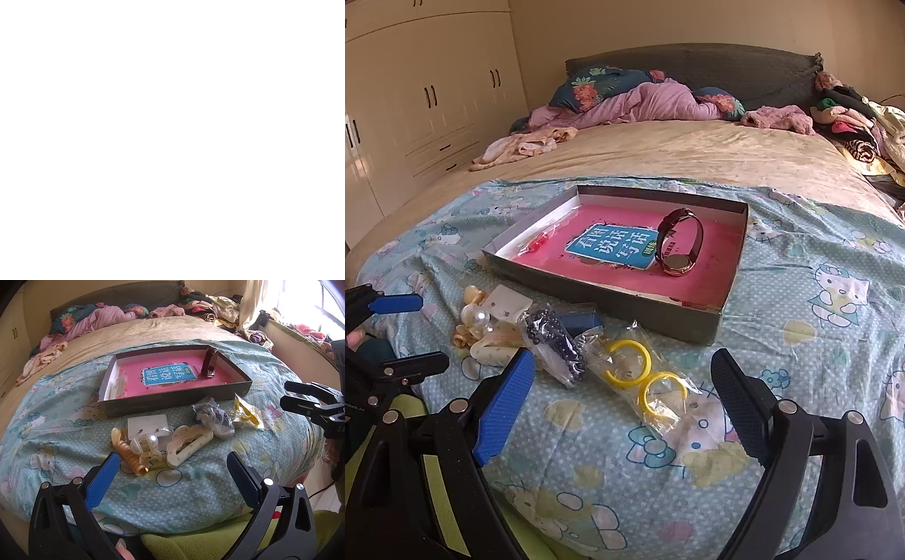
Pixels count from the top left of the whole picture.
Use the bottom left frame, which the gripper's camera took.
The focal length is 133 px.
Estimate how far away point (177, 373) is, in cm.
31.0
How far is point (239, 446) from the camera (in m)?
0.19
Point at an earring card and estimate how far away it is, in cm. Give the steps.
Pixel: (148, 426)
Edges: (127, 429), (168, 424)
Apparent size = sqrt((168 - 127)**2 + (429 - 424)**2) = 41 px
Actual size ~ 6.5 cm
Distance from the camera = focal length * actual size / apparent size = 133 * 6.5 / 41 = 21.1 cm
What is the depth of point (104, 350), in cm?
47.9
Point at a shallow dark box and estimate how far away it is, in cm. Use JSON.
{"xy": [173, 402], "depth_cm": 22.8}
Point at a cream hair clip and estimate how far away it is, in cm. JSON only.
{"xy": [187, 445], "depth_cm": 17.9}
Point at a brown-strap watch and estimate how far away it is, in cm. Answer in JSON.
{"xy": [208, 362], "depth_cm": 26.8}
